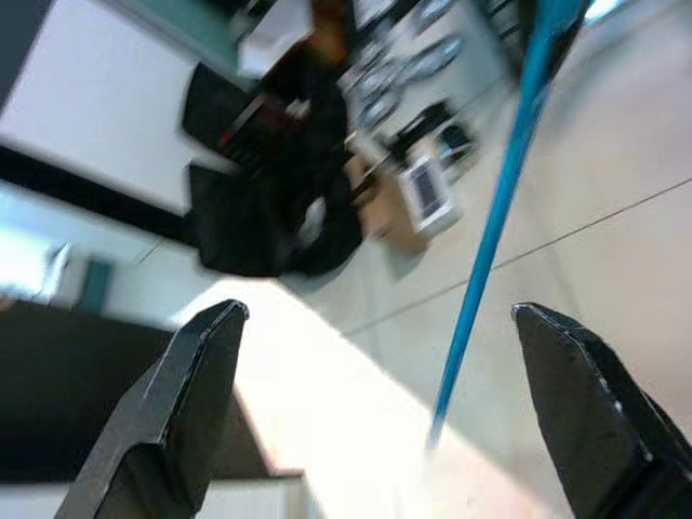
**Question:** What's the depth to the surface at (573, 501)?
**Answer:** The camera is 0.084 metres from the surface at (573, 501).

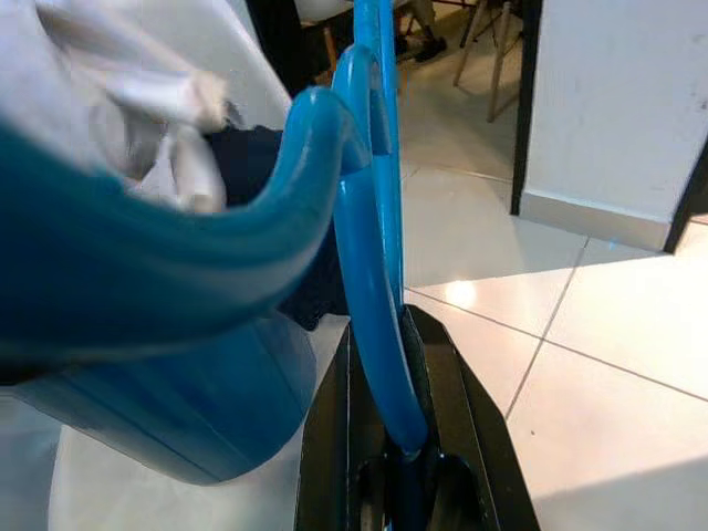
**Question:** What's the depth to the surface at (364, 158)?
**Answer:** The camera is 0.062 metres from the surface at (364, 158).

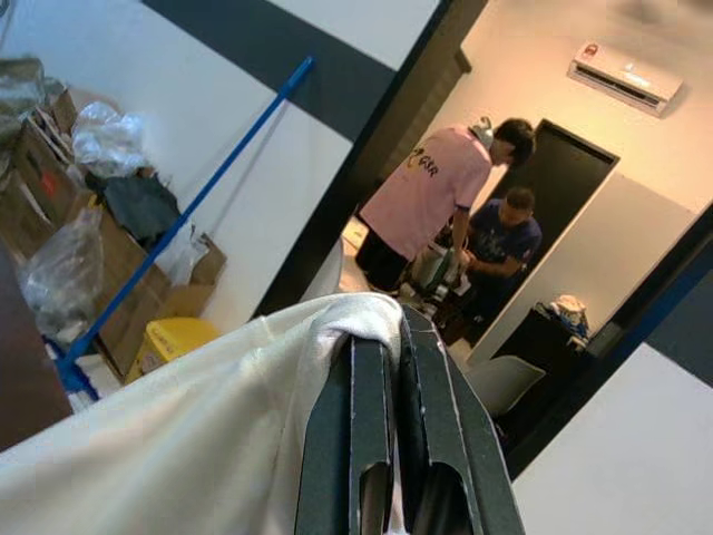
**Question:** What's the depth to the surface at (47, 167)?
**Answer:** The camera is 1.274 metres from the surface at (47, 167).

